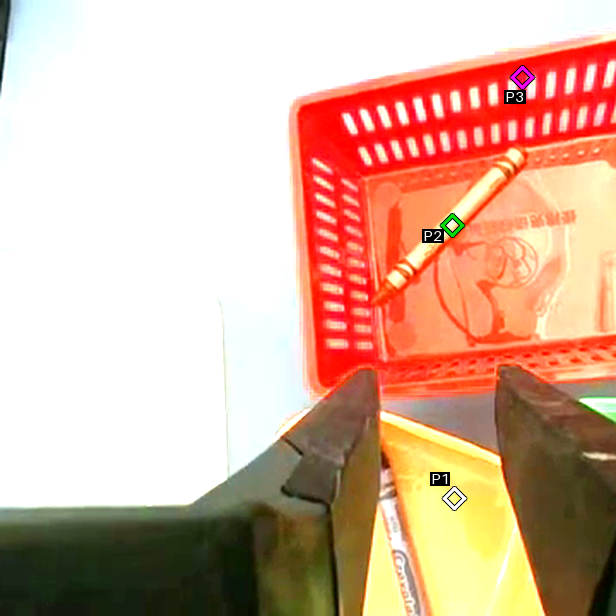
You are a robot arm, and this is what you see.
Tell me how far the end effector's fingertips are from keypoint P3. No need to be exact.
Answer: Approx. 14 cm.
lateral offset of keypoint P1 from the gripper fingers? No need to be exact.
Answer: Right: 2 cm.
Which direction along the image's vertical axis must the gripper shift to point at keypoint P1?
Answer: Down.
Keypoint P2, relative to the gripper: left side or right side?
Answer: Right.
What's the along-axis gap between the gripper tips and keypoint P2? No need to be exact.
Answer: Approx. 14 cm.
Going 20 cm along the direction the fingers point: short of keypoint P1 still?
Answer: No.
